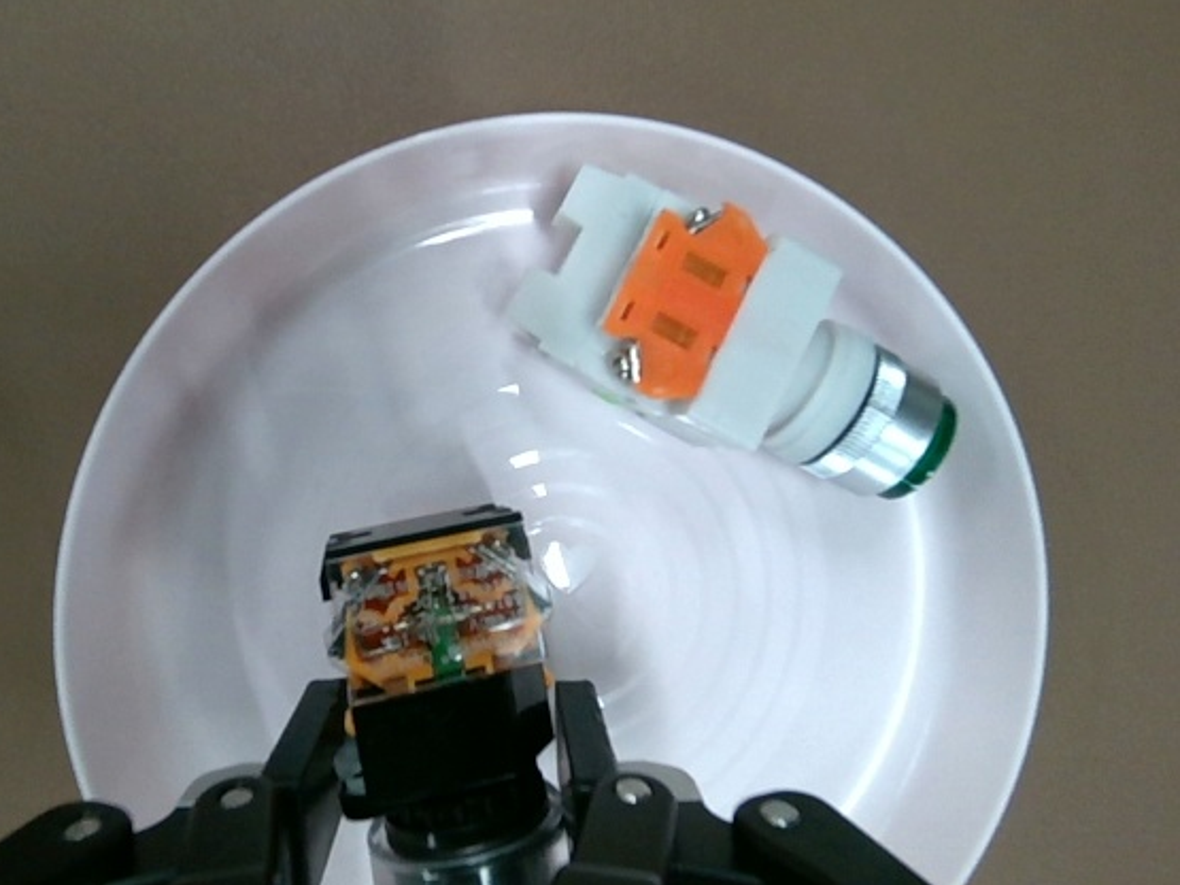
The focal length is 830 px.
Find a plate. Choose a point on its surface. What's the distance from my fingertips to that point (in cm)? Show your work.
Where the fingertips would meet: at (450, 724), depth ≈ 16.4 cm
Plate: at (777, 628), depth ≈ 16.9 cm
Forward = object depth - fingertip depth = 16.9 - 16.4 = 0.5 cm
Right of the fingertips ≈ 6.7 cm
Down from the fingertips ≈ -1.8 cm
Straight-line distance = sqrt(forward^2 + right^2 + down^2) = sqrt(0.5^2 + 6.7^2 + (-1.8)^2) = 7.0 cm
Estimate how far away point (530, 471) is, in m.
0.17
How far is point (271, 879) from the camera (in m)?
0.09
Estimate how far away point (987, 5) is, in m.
0.18
